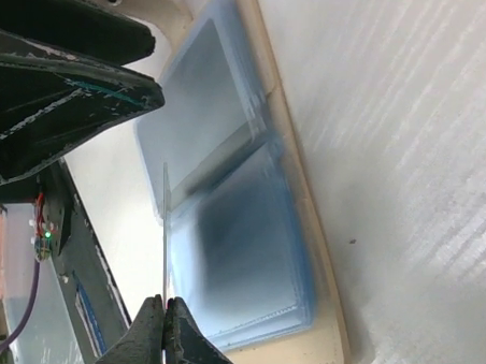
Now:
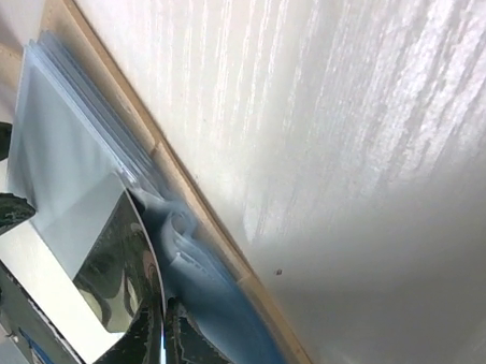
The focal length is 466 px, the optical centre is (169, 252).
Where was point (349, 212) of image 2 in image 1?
[426, 192]
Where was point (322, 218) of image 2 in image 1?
[402, 195]
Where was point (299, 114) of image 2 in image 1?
[414, 112]
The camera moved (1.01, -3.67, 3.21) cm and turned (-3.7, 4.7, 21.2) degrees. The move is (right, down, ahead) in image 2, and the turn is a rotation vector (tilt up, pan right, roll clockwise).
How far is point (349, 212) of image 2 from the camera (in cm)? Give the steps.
In image 1: (426, 192)
Lens distortion: small
Corrected for the turn = (426, 192) rotated by (3.7, -4.7, -21.2) degrees = (340, 84)
Disparity in y = 84 - 212 = -128 px
Pixels from centre = 84 - 252 = -168 px
Depth = (focal length * move down - pixels from centre * move ahead) / disparity = (466 * (-3.67) - (-168) * 3.21) / (-128) = (-1710.22 - (-539.28)) / (-128) = -1170.94 / (-128) = 9.1 cm
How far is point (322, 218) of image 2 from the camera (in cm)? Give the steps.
In image 1: (402, 195)
Lens distortion: small
Corrected for the turn = (402, 195) rotated by (3.7, -4.7, -21.2) degrees = (319, 95)
Disparity in y = 95 - 218 = -123 px
Pixels from centre = 95 - 252 = -157 px
Depth = (focal length * move down - pixels from centre * move ahead) / disparity = (466 * (-3.67) - (-157) * 3.21) / (-123) = (-1710.22 - (-503.97)) / (-123) = -1206.25 / (-123) = 9.8 cm
